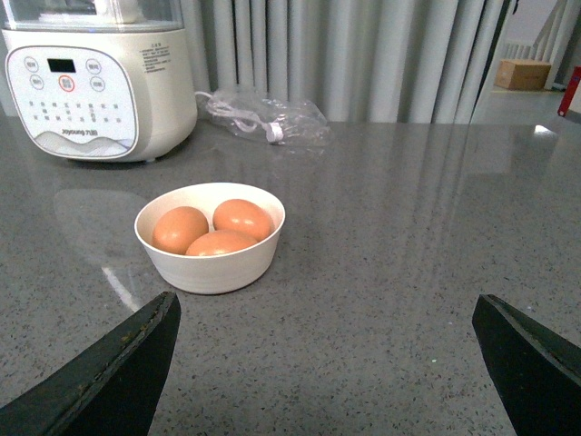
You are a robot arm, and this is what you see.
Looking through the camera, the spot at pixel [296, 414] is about 199mm away.
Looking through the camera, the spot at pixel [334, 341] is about 243mm away.
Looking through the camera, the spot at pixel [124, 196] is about 422mm away.
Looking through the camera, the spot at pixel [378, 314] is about 264mm away.
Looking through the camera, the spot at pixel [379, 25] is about 652mm away.
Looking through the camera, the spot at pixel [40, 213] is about 387mm away.
